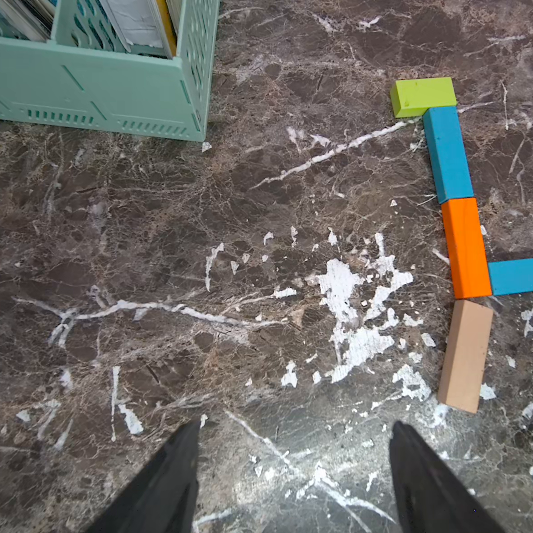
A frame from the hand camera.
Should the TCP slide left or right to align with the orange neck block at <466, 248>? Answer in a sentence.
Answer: The orange neck block at <466, 248> is positioned to the gripper's right.
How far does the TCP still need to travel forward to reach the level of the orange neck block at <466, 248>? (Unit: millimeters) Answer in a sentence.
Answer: The along-axis distance from the fingertips to the orange neck block at <466, 248> works out to 201 millimeters.
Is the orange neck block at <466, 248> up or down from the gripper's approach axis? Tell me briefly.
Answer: The gripper should go down.
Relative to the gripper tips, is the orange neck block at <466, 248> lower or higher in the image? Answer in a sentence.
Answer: The orange neck block at <466, 248> is higher in the image.
